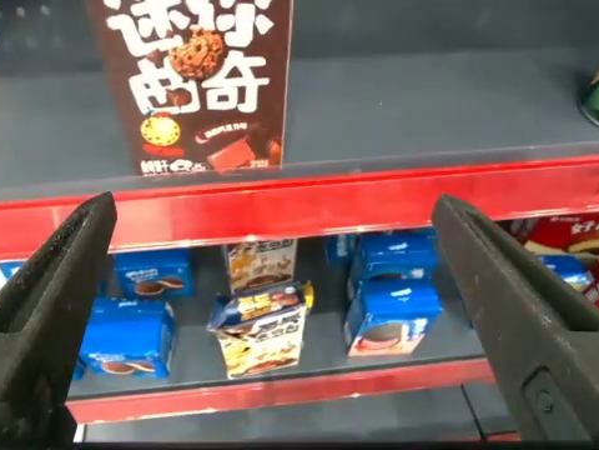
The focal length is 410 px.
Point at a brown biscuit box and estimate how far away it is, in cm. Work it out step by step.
Location: (199, 81)
Edges: (111, 88), (286, 88)
Size in pixels = 286 - 111 = 175 px
Real size ≈ 9.0 cm
Distance from the camera = focal length · real size / size in pixels = 410 · 9.0 / 175 = 21.1 cm
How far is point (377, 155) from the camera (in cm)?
26.6
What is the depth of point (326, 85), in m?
0.313
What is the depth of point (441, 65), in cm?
33.0
